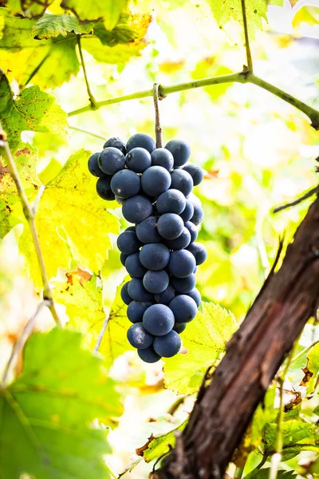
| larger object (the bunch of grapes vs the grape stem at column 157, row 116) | the bunch of grapes |
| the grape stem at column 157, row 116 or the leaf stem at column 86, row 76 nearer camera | the grape stem |
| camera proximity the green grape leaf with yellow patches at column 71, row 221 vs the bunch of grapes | the bunch of grapes |
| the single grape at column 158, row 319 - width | 0.017 m |
